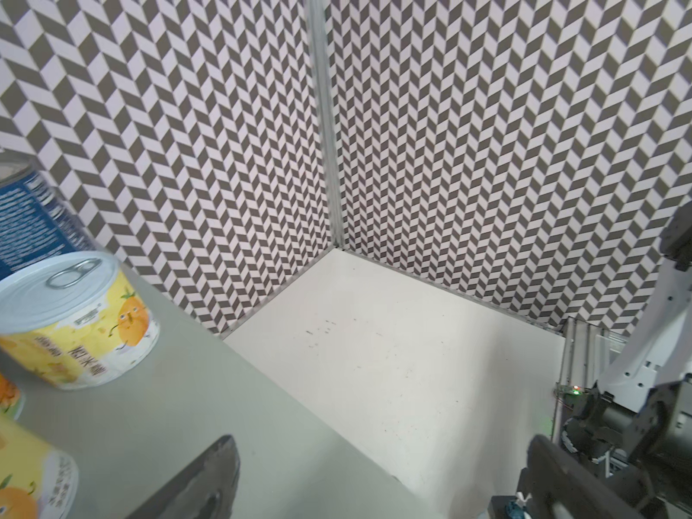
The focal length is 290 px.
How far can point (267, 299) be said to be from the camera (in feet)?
2.77

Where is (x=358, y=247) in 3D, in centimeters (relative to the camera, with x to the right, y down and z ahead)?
(5.5, -3.3, 101.7)

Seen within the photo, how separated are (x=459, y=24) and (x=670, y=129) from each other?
15.90 inches

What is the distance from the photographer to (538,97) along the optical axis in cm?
53.9

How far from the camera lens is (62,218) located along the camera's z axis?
0.873 feet

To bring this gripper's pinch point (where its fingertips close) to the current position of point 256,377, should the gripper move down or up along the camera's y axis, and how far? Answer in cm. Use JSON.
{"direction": "down", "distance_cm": 2.6}

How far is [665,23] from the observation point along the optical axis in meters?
0.41

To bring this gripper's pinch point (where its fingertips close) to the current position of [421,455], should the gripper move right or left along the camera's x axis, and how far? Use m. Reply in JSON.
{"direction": "right", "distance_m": 0.121}

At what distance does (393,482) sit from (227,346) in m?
0.16

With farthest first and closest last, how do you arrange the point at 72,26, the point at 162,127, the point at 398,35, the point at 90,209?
1. the point at 398,35
2. the point at 162,127
3. the point at 90,209
4. the point at 72,26

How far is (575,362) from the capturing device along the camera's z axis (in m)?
0.57

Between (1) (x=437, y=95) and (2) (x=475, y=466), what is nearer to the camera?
(2) (x=475, y=466)

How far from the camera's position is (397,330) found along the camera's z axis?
69.0 cm

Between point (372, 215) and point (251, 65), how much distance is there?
17.93 inches

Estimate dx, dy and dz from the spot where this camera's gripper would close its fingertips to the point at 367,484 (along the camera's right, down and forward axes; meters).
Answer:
(0.002, 0.064, 0.069)

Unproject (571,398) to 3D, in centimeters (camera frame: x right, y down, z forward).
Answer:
(43.7, 25.2, 49.9)

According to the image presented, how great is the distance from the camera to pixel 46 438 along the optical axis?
201 mm

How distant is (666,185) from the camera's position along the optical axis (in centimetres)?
47.4

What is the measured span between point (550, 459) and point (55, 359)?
0.927ft

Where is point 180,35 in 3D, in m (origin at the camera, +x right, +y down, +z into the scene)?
(-0.263, -0.337, 0.538)

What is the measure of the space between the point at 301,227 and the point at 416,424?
0.59m

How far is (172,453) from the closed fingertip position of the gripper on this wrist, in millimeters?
160

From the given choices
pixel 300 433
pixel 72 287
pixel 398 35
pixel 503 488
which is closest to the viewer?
pixel 300 433

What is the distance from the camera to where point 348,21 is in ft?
2.27

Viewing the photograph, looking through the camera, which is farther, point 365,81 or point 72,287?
point 365,81

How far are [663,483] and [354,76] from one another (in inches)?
32.82

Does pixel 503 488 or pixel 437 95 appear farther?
pixel 437 95
